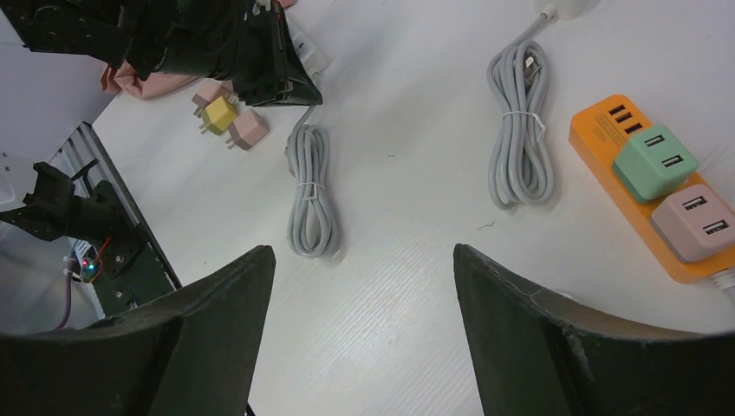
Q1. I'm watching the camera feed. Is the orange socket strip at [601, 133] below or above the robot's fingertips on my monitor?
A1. Above.

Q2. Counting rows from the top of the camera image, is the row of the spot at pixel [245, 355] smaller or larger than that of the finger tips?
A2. Larger.

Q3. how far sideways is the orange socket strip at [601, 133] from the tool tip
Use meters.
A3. right by 0.201

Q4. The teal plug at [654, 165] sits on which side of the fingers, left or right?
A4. right

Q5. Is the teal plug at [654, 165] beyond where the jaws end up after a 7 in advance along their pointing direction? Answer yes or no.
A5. No.

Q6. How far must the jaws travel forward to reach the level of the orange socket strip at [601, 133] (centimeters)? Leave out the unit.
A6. 16.7

